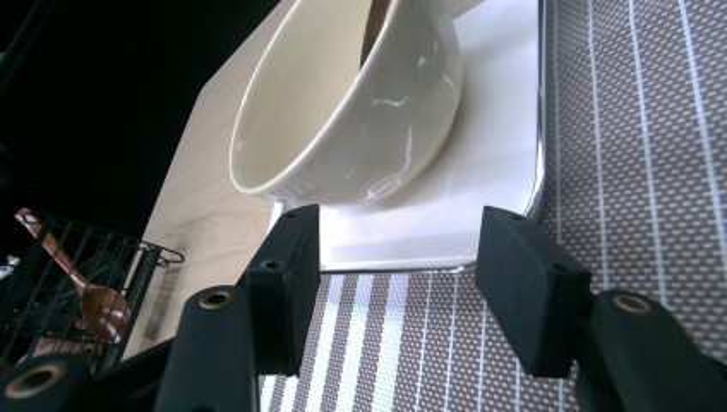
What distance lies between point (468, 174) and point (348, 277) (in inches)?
3.19

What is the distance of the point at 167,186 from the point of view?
67.0 centimetres

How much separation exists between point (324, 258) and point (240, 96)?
0.367 m

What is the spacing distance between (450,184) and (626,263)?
7.2 cm

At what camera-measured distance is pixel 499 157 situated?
0.146 metres

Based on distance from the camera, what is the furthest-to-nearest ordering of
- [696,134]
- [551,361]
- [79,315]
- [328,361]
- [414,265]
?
[79,315], [328,361], [414,265], [696,134], [551,361]

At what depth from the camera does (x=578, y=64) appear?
0.450 feet

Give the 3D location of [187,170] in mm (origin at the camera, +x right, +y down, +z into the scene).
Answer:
(-274, -55, 582)

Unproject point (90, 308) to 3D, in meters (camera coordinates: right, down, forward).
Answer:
(-0.278, 0.104, 0.377)

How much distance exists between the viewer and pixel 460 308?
13.8 cm

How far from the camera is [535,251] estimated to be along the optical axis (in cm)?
7.3

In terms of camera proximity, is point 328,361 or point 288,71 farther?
point 288,71

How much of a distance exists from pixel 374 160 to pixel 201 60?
1.480m

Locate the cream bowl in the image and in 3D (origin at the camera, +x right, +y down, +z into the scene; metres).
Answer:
(343, 103), at (-0.006, -0.031, 0.113)

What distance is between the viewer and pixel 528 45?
0.155 meters

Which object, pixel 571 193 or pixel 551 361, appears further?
pixel 571 193

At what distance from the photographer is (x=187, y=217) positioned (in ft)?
1.579

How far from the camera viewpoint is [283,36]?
0.660 feet
